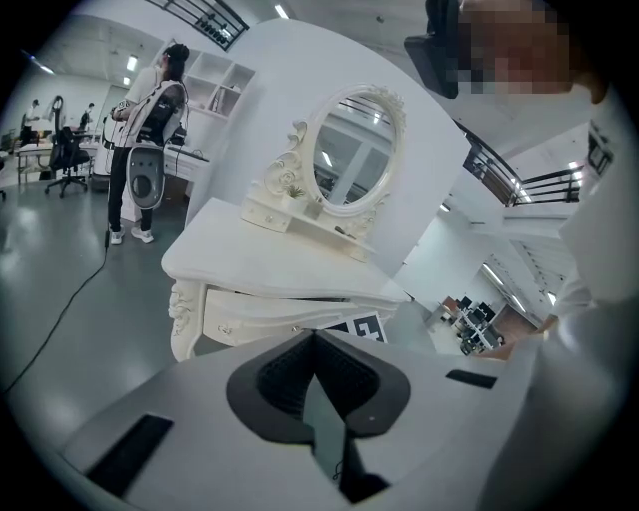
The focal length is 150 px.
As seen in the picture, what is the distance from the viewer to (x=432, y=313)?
3.23 m

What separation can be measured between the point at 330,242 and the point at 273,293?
48.6cm

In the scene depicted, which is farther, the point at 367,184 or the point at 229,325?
the point at 367,184

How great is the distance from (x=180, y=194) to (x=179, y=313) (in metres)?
2.67

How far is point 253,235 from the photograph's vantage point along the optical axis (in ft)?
1.44

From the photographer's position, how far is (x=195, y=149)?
135.4 centimetres

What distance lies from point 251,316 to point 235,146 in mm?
1935

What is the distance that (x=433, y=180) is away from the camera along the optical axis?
0.88 m

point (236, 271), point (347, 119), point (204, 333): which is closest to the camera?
point (236, 271)

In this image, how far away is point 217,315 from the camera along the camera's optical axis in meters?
0.29

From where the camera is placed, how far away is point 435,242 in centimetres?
314.0

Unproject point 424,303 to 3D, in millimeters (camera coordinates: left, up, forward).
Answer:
(-2753, -1261, 3421)

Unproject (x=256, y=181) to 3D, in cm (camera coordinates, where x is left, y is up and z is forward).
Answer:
(24.6, 29.1, 53.0)

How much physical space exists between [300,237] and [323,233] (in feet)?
0.36

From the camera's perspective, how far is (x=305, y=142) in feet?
1.65

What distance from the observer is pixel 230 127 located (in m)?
1.26

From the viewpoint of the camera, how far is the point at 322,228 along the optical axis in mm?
643

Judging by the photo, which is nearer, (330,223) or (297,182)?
(297,182)

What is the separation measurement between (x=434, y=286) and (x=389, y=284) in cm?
363.8

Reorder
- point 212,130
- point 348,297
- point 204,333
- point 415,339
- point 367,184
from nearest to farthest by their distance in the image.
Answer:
point 204,333 < point 348,297 < point 367,184 < point 212,130 < point 415,339

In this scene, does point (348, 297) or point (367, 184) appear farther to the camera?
point (367, 184)

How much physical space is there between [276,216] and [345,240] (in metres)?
0.37

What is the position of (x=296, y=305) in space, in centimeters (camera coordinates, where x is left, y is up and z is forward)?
(5.6, -12.2, 35.3)
